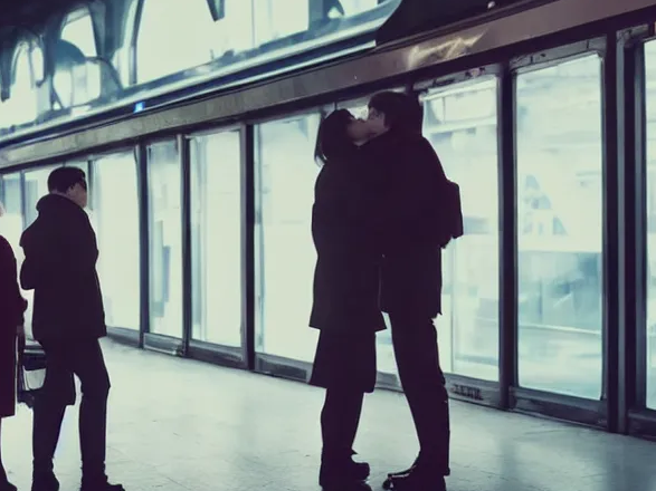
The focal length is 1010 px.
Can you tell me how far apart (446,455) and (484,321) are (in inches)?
107

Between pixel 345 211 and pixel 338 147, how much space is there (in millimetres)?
303

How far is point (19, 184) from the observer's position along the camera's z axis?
49.9ft

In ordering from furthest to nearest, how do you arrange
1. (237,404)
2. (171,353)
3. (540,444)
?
(171,353) → (237,404) → (540,444)

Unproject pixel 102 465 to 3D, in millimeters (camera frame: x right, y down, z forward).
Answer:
(-1035, 1012, 4586)

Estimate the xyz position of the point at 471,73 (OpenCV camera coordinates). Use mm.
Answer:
(978, -1180, 6901)

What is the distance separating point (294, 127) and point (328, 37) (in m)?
0.92

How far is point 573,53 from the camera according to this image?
6.14 m

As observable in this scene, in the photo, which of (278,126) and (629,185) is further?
(278,126)

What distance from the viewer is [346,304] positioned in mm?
4457

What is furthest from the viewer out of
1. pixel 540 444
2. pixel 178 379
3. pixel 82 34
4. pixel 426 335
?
pixel 82 34

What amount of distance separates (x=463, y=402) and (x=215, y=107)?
3.79 m

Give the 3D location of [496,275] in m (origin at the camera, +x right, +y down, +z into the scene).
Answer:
(1.18, 0.21, 7.03)

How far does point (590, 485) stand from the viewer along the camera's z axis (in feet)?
15.4

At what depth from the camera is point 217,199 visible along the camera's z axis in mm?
9925

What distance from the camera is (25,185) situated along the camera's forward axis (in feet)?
49.2

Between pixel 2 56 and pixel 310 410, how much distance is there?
11.2 meters

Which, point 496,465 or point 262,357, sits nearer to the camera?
point 496,465

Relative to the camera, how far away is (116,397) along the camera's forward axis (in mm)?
7599

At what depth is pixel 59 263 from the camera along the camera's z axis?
4485 mm

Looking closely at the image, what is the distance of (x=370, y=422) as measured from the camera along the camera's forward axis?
21.1 ft

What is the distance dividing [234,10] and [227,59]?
18.1 inches

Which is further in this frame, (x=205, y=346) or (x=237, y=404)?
(x=205, y=346)
